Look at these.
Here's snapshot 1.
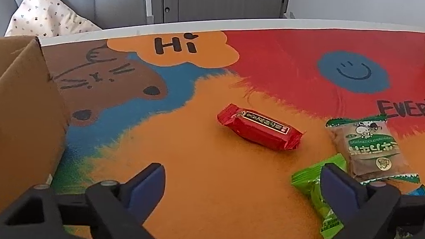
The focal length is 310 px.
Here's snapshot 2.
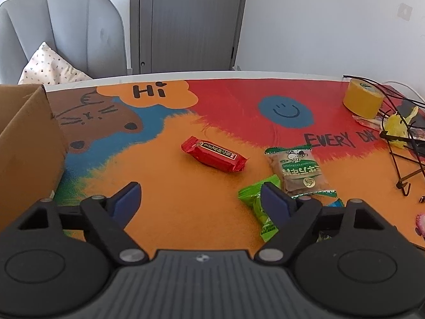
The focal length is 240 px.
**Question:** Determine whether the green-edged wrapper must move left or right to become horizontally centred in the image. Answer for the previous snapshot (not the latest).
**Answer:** Left.

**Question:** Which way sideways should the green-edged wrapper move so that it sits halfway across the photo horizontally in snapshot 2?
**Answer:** Left.

